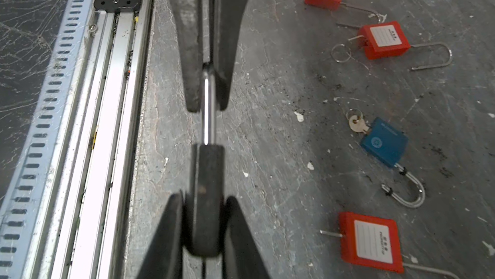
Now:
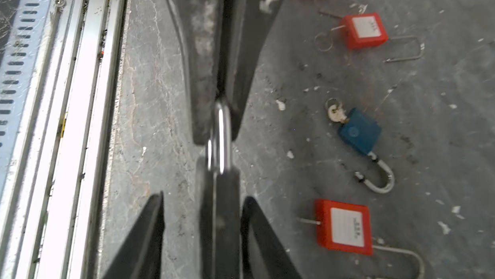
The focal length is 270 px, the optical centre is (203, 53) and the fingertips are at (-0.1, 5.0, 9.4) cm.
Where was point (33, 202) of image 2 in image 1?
[67, 208]
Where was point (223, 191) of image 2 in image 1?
[205, 161]
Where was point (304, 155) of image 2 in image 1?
[325, 167]
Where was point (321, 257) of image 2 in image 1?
[347, 273]
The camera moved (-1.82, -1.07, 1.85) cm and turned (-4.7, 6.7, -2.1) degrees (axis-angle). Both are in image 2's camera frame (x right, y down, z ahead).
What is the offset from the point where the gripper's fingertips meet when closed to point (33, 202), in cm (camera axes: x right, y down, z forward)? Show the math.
Same point in image 1: (67, 208)
Lens distortion: small, but non-square pixels can throw off triangulation
Depth by eye ≈ 26.8 cm
Right of the camera ≈ -16.8 cm
Down from the camera ≈ 13.8 cm
Offset = (right, down, depth) − fingertips = (-16.8, 13.8, 26.8) − (-0.1, 5.0, 9.4) = (-16.7, 8.8, 17.4) cm
Between the fingers? no
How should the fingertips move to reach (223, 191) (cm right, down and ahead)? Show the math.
Same point in image 1: (205, 161)
Lens distortion: small
Without the rotation = (205, 161) rotated by (4.7, -6.7, 2.1) degrees = (170, 136)
Parallax in y = 136 − 191 = -55 px
Pixels from centre = 136 − 53 = 83 px
Depth = (focal length × move down − pixels from centre × move ahead) ÷ parallax = (270 × (-1.07) − 83 × 1.85) ÷ (-55) = (-288.9 − 153.55) ÷ (-55) = -442.45 ÷ (-55) = 8.0 cm
Right of the camera ≈ 0.6 cm
Down from the camera ≈ 3.8 cm
Offset = (right, down, depth) − fingertips = (0.6, 3.8, 8.0) − (-0.1, 5.0, 9.4) = (0.7, -1.2, -1.4) cm
Between the fingers? maybe
